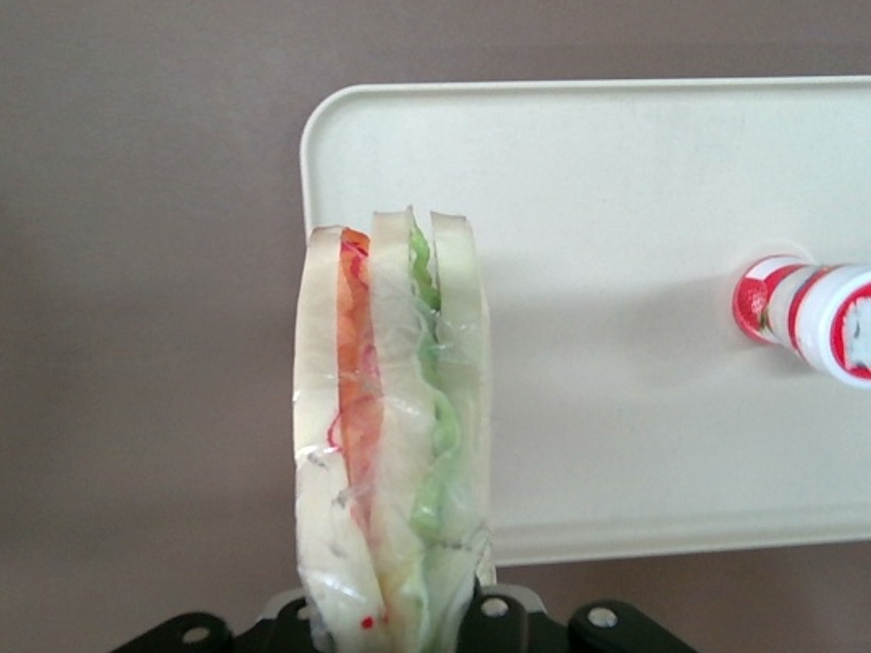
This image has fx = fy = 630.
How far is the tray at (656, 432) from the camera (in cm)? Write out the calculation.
Real size: about 26.8 cm
Opposite edges: (630, 80), (639, 554)
Size in the image = sqrt((639 - 630)^2 + (554 - 80)^2) = 474 px
Depth = focal length * real size / size in the image = 630 * 26.8 / 474 = 35.6 cm
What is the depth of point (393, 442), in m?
0.110
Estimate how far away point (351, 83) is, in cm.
31.4
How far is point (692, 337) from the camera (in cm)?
34.8
